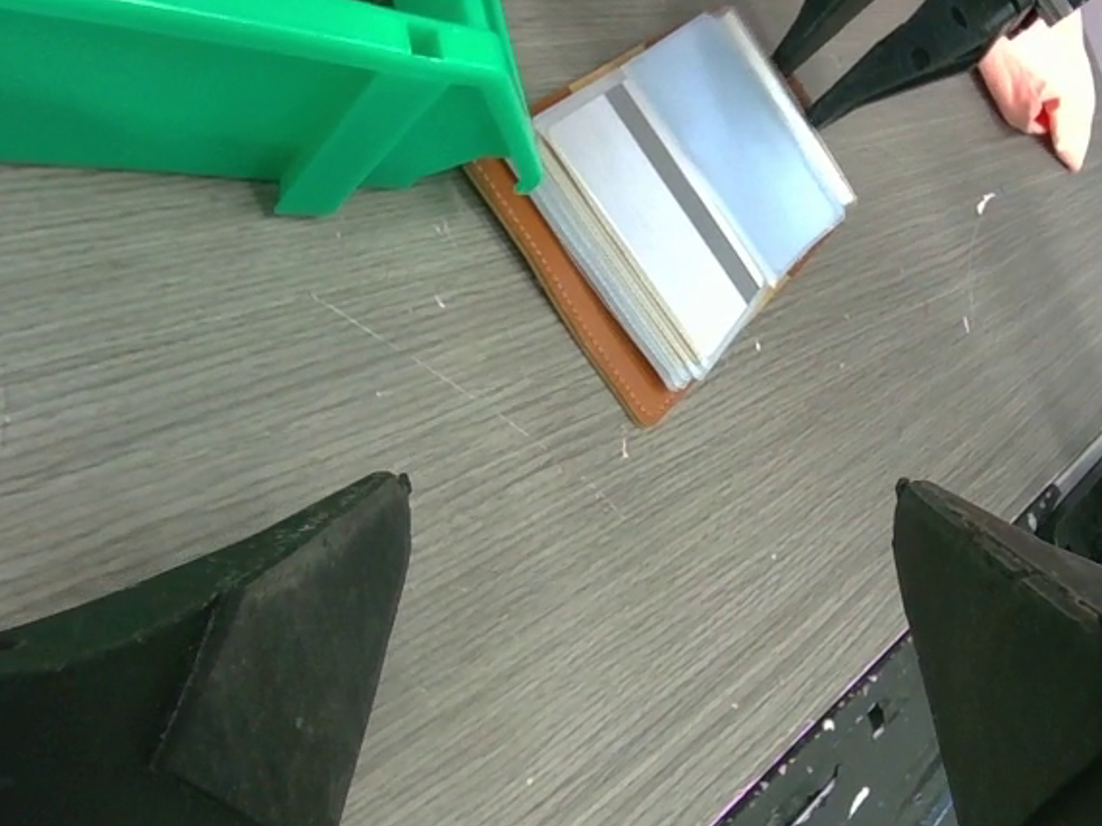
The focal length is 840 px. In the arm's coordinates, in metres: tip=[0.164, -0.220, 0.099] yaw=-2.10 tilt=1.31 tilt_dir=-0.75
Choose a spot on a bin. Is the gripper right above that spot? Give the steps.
Bin: pixel (136, 47)
Where the gripper would land: (431, 559)
Offset right in the image ≈ -0.090 m
Offset up in the image ≈ 0.068 m
Image right, in the arm's axes = (cos(yaw), sin(yaw)) = (cos(-2.10), sin(-2.10)) = (-0.505, -0.863)
Image up, in the arm's axes = (-sin(yaw), cos(yaw)) = (0.863, -0.505)
Move = offset right * image right + offset up * image up = -0.090 * (-0.505, -0.863) + 0.068 * (0.863, -0.505) = (0.104, 0.043) m
Target = tip + move = (0.164, -0.220) + (0.104, 0.043) = (0.268, -0.177) m
Length of the move = sqrt(0.104^2 + 0.043^2) = 0.113 m
Lined up (within 0.02 m)? 0.113 >= 0.02, so no
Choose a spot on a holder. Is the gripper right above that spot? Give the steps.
Holder: pixel (620, 346)
Where the gripper would land: (431, 559)
Offset right in the image ≈ 0.053 m
Offset up in the image ≈ 0.072 m
Image right, in the arm's axes = (cos(yaw), sin(yaw)) = (cos(-2.10), sin(-2.10)) = (-0.505, -0.863)
Image up, in the arm's axes = (-sin(yaw), cos(yaw)) = (0.863, -0.505)
Move = offset right * image right + offset up * image up = 0.053 * (-0.505, -0.863) + 0.072 * (0.863, -0.505) = (0.035, -0.082) m
Target = tip + move = (0.164, -0.220) + (0.035, -0.082) = (0.199, -0.302) m
Length of the move = sqrt(0.035^2 + (-0.082)^2) = 0.089 m
Lined up (within 0.02 m)? 0.089 >= 0.02, so no
